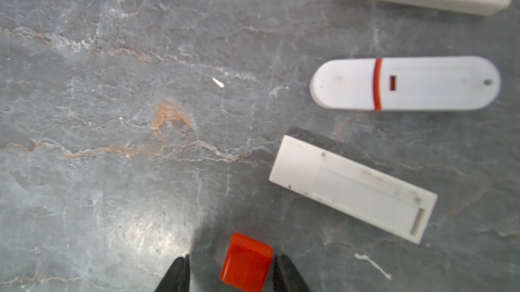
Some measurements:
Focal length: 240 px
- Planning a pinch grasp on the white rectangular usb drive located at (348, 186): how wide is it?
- 1.8 centimeters
